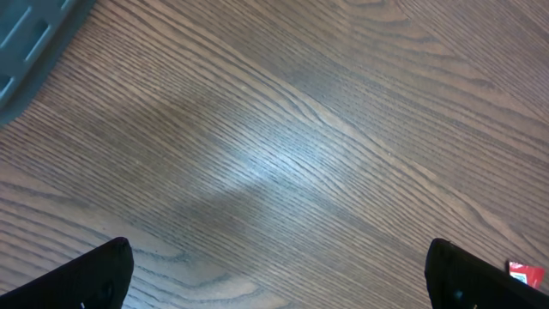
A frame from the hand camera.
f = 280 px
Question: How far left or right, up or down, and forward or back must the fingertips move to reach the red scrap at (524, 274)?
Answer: 26.1 cm to the right, then 16.7 cm down, then 13.5 cm forward

